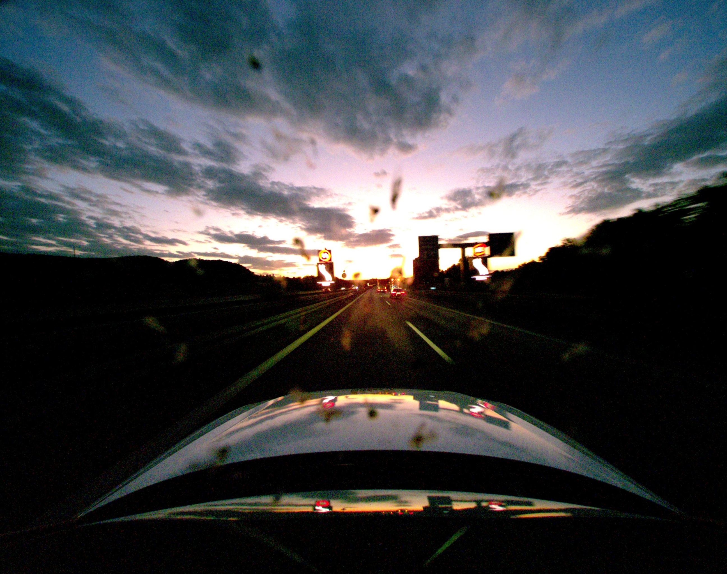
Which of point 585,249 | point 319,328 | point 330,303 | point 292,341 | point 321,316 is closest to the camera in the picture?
point 292,341

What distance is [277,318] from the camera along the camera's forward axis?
867 centimetres

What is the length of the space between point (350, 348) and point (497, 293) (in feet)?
56.5

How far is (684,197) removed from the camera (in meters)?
30.8

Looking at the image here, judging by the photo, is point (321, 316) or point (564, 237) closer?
point (321, 316)

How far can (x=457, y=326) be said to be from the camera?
10441 millimetres

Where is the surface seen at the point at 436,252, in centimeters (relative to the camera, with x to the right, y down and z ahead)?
(988, -469, 3929)

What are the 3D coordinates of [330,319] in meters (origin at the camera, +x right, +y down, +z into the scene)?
(-1.86, 1.67, 13.39)

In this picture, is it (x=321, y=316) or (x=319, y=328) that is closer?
(x=319, y=328)

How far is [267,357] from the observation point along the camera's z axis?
603cm

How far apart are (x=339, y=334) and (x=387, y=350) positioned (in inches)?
109

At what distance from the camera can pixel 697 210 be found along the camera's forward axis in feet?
83.4

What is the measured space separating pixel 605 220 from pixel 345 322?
53956 millimetres

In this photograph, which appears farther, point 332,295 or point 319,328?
point 332,295

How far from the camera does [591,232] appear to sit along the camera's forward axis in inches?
1811

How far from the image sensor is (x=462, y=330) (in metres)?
9.40

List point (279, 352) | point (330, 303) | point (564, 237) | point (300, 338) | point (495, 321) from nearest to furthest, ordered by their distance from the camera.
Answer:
1. point (279, 352)
2. point (300, 338)
3. point (495, 321)
4. point (330, 303)
5. point (564, 237)

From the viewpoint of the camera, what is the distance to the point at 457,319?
41.2 ft

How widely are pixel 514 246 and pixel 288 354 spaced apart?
133 ft

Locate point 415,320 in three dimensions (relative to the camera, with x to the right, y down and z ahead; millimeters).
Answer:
(2127, 1591, 12393)

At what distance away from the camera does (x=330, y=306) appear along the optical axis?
1983 cm

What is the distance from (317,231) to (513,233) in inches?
1125

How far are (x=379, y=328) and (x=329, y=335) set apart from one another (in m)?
2.15
